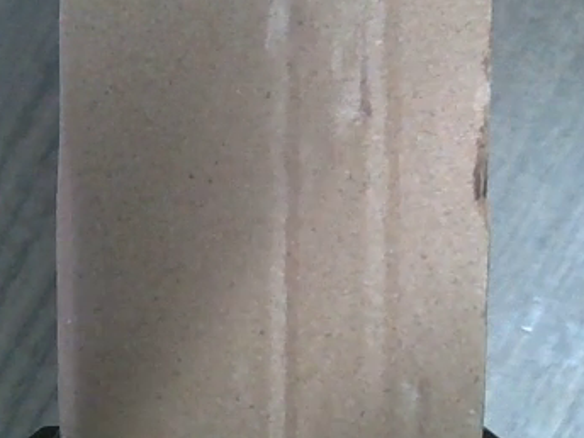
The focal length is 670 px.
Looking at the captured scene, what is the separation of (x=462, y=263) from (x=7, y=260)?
0.183 metres

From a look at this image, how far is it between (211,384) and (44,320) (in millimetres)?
160

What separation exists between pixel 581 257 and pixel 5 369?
0.187m

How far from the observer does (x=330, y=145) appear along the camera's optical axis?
0.073 metres

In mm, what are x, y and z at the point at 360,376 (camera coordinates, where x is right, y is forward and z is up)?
(8, 75, -18)

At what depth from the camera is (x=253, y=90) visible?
73 millimetres

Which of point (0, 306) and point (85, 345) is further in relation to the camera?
point (0, 306)

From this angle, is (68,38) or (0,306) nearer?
(68,38)

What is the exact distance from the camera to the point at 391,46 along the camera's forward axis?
0.241ft

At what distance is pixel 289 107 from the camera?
73 mm

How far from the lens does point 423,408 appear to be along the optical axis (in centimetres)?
7.6

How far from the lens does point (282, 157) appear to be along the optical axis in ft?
0.241

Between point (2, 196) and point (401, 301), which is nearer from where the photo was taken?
point (401, 301)

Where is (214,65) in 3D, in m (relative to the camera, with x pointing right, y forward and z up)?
(-0.009, 0.073, 0.017)

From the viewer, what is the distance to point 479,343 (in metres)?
0.076

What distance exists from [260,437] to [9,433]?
174 millimetres

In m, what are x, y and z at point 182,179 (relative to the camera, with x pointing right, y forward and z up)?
(-0.012, 0.073, 0.004)

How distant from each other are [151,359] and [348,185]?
2.9 cm

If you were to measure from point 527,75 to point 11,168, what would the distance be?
0.168m

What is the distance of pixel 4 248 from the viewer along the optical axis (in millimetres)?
218

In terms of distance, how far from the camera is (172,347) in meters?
0.074
